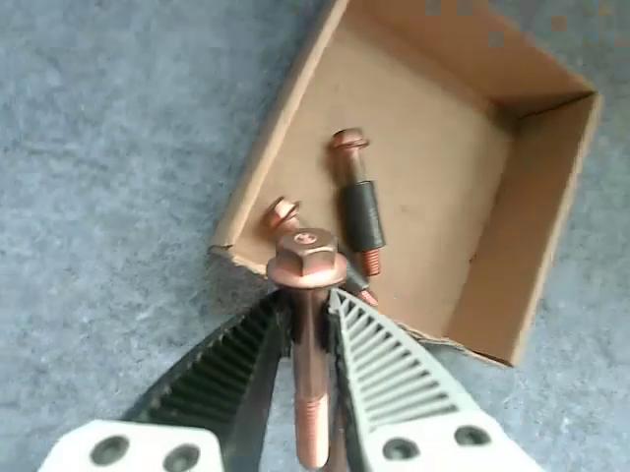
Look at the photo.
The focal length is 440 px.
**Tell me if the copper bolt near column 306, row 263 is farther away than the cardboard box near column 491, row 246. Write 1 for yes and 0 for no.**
0

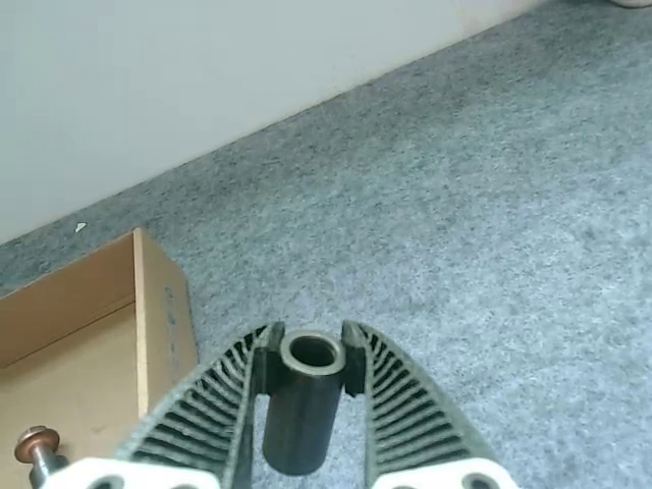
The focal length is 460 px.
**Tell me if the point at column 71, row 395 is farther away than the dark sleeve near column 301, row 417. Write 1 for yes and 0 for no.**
1

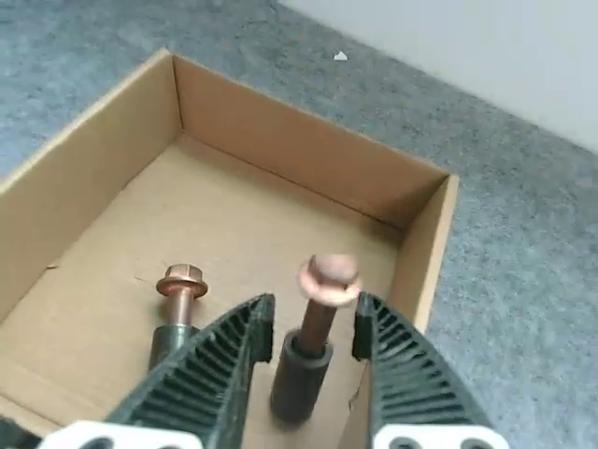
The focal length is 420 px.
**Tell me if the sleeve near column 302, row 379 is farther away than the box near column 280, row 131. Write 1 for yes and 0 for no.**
0

